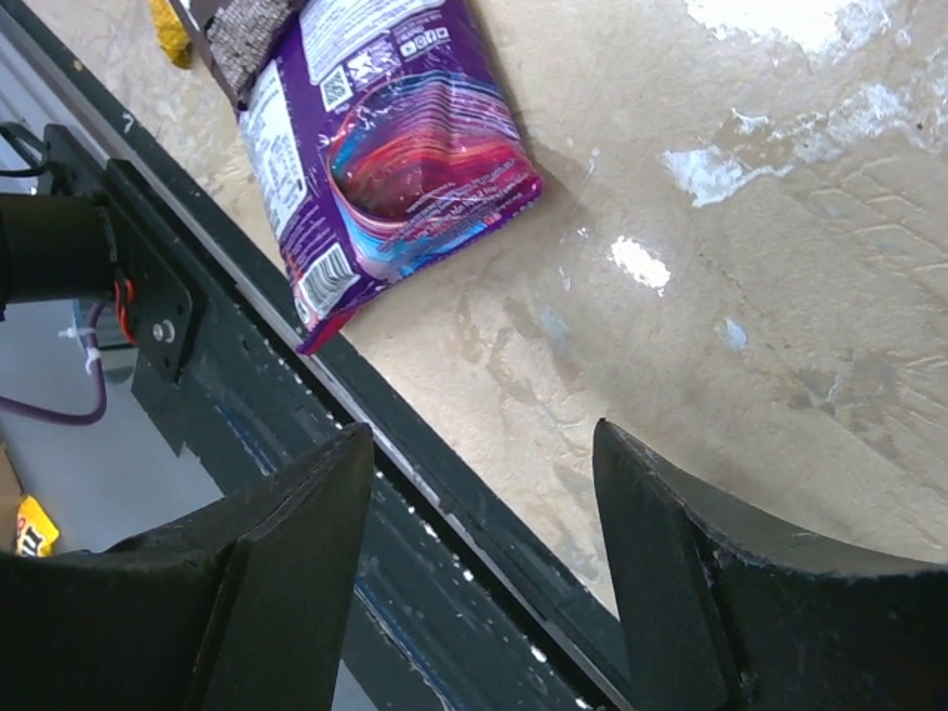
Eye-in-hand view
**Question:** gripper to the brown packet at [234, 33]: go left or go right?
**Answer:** left

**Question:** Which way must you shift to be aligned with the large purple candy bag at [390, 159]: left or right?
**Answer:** left

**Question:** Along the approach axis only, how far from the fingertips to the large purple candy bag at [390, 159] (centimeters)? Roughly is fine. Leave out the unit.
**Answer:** 9

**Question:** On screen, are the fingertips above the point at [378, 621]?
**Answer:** yes

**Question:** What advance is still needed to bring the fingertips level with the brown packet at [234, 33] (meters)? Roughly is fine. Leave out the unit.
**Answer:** 0.15

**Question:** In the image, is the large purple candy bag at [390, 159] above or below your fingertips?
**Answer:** above

